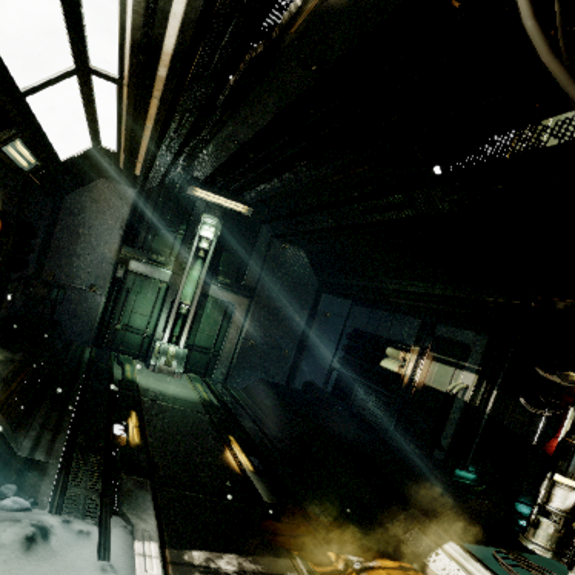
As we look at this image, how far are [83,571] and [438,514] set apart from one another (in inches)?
192

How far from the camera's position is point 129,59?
14.3 ft

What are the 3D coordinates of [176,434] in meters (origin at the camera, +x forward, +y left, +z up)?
(7.41, 1.78, -2.33)

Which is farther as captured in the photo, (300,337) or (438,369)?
(300,337)

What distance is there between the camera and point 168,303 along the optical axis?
40.1 ft

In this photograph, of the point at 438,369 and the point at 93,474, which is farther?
the point at 438,369

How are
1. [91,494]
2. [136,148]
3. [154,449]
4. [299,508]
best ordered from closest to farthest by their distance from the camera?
[91,494] < [299,508] < [154,449] < [136,148]

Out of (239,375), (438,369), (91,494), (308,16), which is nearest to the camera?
(308,16)

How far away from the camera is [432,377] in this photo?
998 cm

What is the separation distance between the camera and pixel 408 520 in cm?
635

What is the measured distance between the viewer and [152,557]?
3.87m

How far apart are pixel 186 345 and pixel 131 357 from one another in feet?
4.76

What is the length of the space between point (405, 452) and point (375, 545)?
13.2ft

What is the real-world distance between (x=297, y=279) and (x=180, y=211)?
3550mm

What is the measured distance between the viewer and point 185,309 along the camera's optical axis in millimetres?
11915

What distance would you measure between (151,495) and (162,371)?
264 inches

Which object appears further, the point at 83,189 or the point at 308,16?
the point at 83,189

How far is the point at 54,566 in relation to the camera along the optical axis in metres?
3.27

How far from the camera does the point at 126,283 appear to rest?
1188 centimetres

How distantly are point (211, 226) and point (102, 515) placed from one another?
28.0ft

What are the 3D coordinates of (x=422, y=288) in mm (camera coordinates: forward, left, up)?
(9081, -2266, -68)

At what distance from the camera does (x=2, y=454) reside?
14.6 feet

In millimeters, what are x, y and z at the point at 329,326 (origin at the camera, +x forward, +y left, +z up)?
(13774, -1061, -1139)
